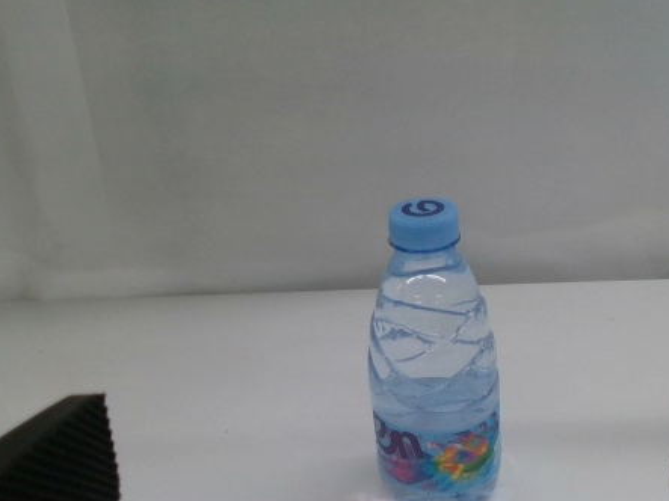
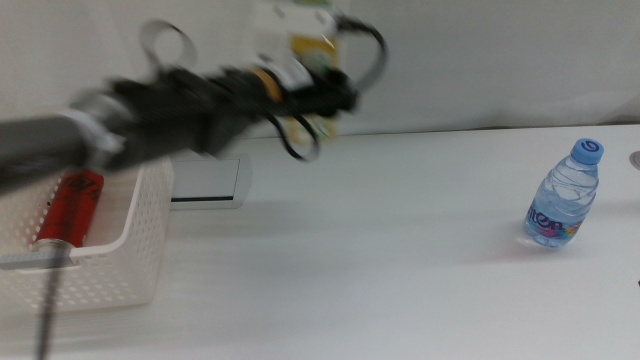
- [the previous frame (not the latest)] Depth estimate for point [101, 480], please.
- 116 mm.
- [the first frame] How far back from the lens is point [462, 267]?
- 310 mm.
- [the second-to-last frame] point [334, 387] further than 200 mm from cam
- Yes.
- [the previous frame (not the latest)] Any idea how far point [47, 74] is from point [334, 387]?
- 334 mm.
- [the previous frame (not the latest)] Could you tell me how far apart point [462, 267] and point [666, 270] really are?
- 371 mm.
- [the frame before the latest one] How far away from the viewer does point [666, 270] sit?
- 596 mm.
